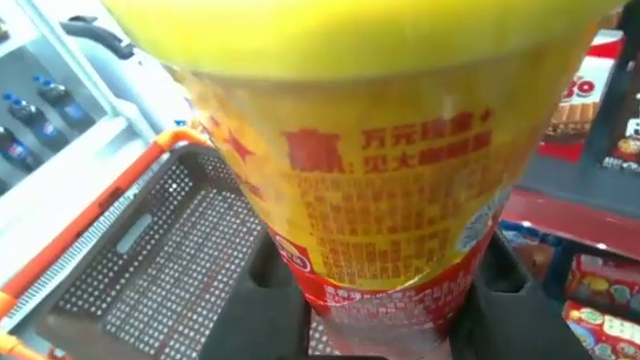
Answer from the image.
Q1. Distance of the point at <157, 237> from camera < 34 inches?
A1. Yep.

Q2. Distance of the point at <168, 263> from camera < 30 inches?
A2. Yep.

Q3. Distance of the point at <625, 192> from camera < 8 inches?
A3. Nope.

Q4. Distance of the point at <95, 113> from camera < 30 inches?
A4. Nope.

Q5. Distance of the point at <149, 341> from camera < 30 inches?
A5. Yep.

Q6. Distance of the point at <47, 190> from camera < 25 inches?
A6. Nope.

